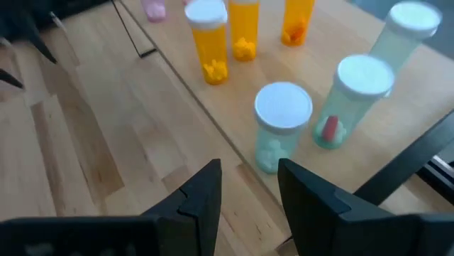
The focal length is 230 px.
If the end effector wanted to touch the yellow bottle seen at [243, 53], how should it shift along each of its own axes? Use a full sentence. The three-part move needed to put the fingertips on the yellow bottle seen at [243, 53] is 0 mm left, 46 mm up and 114 mm forward.
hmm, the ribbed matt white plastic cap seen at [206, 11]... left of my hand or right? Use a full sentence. The side of the gripper that the ribbed matt white plastic cap seen at [206, 11] is on is the left.
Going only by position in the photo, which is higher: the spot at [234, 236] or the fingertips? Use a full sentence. The fingertips are higher in the photo.
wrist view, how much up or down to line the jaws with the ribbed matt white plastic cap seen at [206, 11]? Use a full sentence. Seen from the wrist camera, the ribbed matt white plastic cap seen at [206, 11] sits off the gripper axis vertically, at 74 mm up.
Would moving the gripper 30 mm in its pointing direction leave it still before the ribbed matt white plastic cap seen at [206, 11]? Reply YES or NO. YES
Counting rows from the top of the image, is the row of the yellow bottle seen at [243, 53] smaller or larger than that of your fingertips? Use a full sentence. The row number is smaller for the yellow bottle seen at [243, 53].
